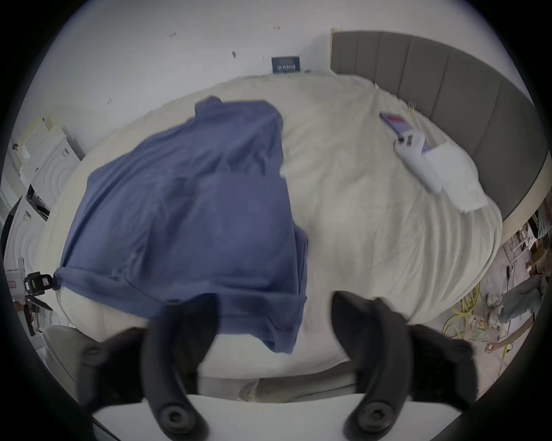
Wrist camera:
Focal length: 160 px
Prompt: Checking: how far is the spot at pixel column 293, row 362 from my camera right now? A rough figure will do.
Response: 13 centimetres

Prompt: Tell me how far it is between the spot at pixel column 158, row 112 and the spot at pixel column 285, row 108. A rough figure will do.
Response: 72 centimetres

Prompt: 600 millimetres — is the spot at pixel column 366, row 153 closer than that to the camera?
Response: yes

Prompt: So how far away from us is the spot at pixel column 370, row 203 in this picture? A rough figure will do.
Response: 19 centimetres

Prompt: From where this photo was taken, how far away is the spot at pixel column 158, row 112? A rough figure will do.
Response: 56 centimetres

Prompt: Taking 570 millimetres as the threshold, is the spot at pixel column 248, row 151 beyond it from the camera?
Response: no

